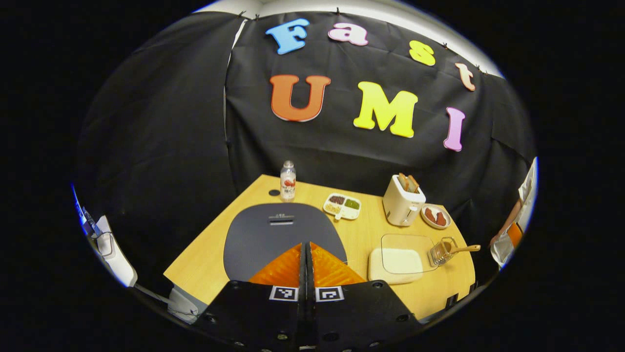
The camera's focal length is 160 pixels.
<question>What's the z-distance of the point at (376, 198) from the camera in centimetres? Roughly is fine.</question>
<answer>73 cm</answer>
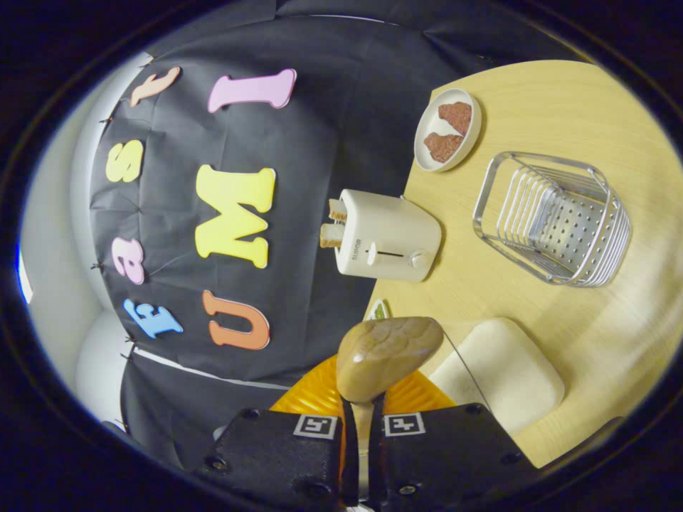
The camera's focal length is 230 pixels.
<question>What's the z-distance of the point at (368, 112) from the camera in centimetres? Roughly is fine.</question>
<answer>54 cm</answer>
